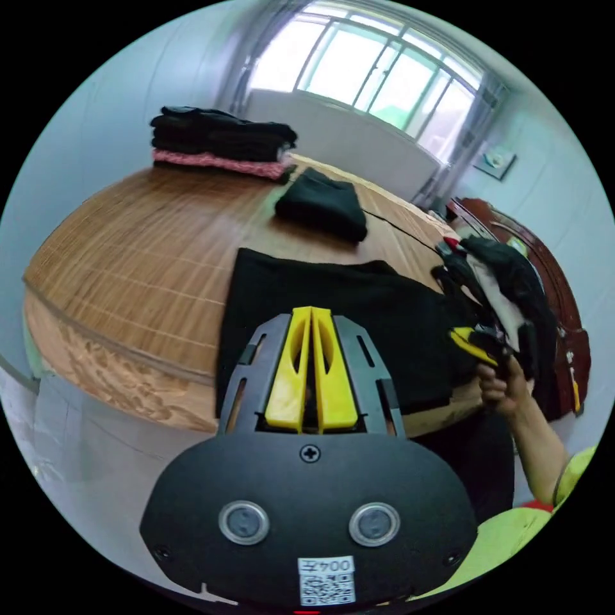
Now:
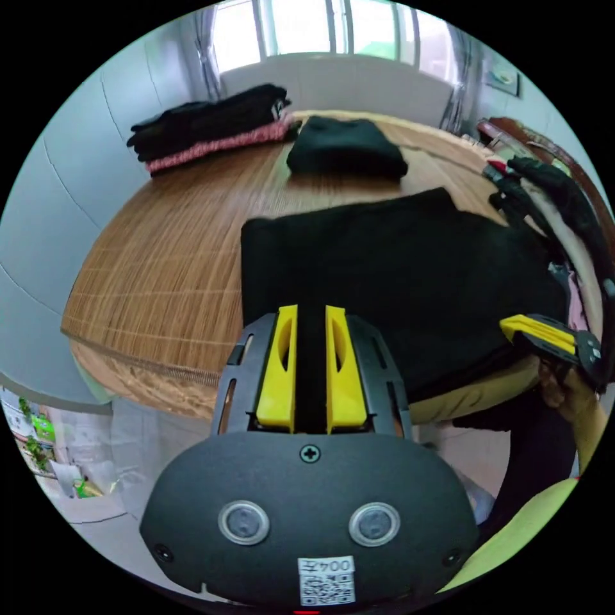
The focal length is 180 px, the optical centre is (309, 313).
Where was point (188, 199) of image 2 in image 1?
[181, 204]
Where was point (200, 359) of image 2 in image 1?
[162, 349]
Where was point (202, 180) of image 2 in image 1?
[198, 191]
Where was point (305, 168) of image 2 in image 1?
[288, 214]
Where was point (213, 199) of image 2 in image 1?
[203, 214]
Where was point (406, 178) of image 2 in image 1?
[363, 243]
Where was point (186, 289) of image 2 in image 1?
[162, 286]
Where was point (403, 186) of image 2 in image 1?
[359, 250]
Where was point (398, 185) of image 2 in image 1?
[354, 248]
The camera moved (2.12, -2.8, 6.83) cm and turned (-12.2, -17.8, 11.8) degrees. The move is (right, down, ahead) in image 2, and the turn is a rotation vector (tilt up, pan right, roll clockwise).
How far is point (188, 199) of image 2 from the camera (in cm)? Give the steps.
Same point in image 1: (181, 204)
Lens distortion: too large to triangulate
Depth ≈ 43.3 cm
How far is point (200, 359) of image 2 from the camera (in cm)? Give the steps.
Same point in image 1: (162, 349)
Lens distortion: too large to triangulate
Depth ≈ 23.6 cm
